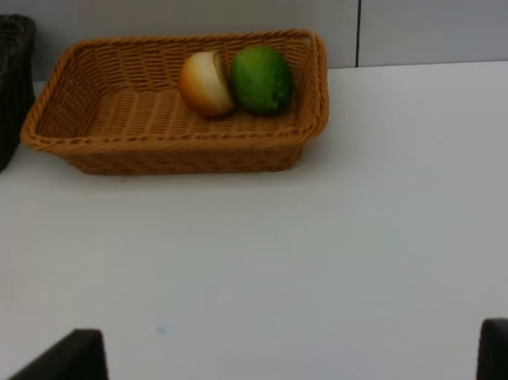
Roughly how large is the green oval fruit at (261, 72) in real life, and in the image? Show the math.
Real span ≈ 7.0 cm
Edge pixels: (261, 45), (261, 113)
Apparent span = 113 - 45 = 68 px
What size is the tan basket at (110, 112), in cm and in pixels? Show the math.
Real span ≈ 29.1 cm
Edge pixels: (30, 111), (328, 98)
Apparent span = √((328 - 30)² + (111 - 98)²) = 298 px
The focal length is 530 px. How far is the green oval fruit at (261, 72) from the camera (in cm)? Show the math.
Depth = focal length × real span / apparent span = 530 × 7.0 / 68 = 54.6 cm
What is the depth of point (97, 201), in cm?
53.5
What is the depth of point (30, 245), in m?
0.501
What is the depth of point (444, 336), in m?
0.401
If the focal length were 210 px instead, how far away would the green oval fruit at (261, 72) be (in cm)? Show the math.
Depth = focal length × real span / apparent span = 210 × 7.0 / 68 = 21.6 cm
